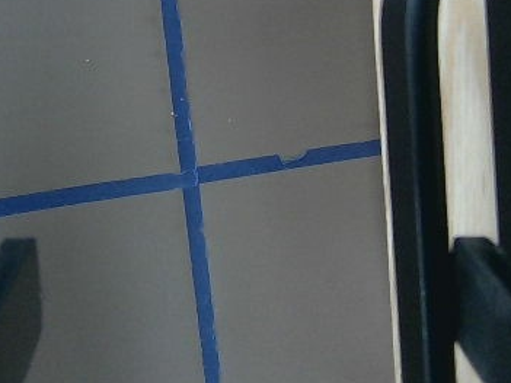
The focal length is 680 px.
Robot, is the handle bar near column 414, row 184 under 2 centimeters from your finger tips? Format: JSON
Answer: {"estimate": false}
